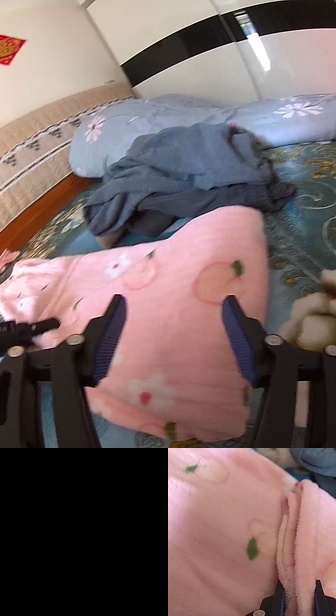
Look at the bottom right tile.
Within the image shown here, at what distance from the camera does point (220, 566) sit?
0.334 feet

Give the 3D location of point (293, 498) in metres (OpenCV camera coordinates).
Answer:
(0.043, -0.035, 0.156)

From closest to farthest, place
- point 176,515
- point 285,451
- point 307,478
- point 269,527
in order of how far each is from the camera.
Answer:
point 176,515 < point 269,527 < point 285,451 < point 307,478

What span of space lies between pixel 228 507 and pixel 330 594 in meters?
0.117

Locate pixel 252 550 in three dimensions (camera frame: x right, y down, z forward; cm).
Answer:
(0.0, 1.4, 11.6)

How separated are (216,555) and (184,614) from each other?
0.148 feet

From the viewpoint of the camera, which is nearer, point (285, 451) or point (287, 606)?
point (287, 606)

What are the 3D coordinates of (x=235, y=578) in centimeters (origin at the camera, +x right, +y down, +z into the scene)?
(-1.2, 3.1, 10.2)

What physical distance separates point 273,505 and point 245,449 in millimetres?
87

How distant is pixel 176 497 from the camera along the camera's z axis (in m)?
0.110

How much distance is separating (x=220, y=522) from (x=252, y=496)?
48 mm

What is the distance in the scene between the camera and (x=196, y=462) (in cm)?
14.4

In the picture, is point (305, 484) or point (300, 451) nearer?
point (305, 484)

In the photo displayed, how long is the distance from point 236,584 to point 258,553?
1.20 inches

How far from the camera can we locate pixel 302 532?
12.4 cm

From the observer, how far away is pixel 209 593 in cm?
9.1

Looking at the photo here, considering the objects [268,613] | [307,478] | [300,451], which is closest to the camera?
[268,613]

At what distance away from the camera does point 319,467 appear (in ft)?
0.694

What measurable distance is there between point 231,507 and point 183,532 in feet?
0.154

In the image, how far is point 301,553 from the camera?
11.3 cm

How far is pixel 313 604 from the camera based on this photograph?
0.293 ft

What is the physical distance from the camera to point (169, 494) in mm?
108
